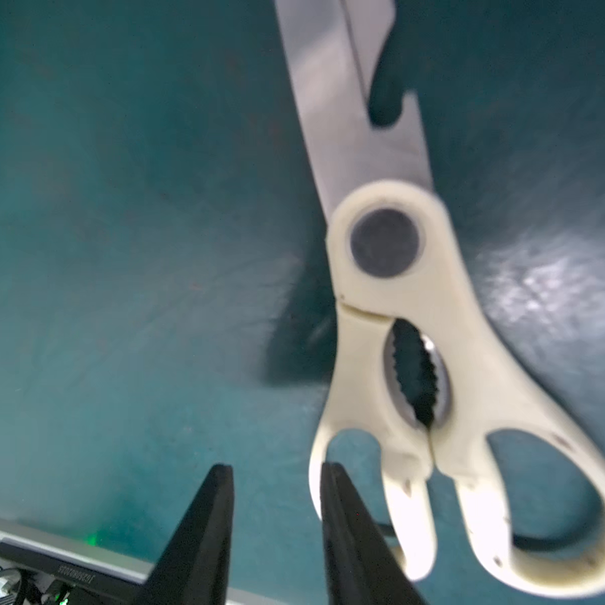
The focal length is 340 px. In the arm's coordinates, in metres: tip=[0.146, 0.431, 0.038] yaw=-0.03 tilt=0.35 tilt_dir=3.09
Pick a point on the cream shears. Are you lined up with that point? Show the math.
Cream shears: at (391, 286)
Where the gripper would land: (286, 422)
Offset right in the picture ~ 0.025 m
Offset up in the picture ~ 0.056 m
Picture right, in the arm's axes = (cos(yaw), sin(yaw)) = (cos(-0.03), sin(-0.03)) = (1.000, -0.030)
Picture up, in the arm's axes = (-sin(yaw), cos(yaw)) = (0.030, 1.000)
Move = offset right * picture right + offset up * picture up = 0.025 * (1.000, -0.030) + 0.056 * (0.030, 1.000) = (0.027, 0.055) m
New position = tip + move = (0.146, 0.431) + (0.027, 0.055) = (0.173, 0.486) m
Length of the move = sqrt(0.027**2 + 0.055**2) = 0.061 m
Lined up (within 0.02 m)? 0.061 >= 0.02, so no
